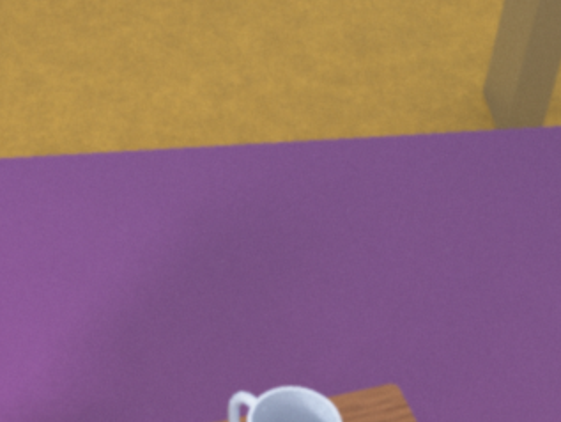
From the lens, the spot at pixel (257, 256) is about 174 centimeters away.
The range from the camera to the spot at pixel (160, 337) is 165 centimeters.
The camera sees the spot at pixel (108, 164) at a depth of 182 centimeters.
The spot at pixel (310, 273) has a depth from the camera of 173 centimeters.
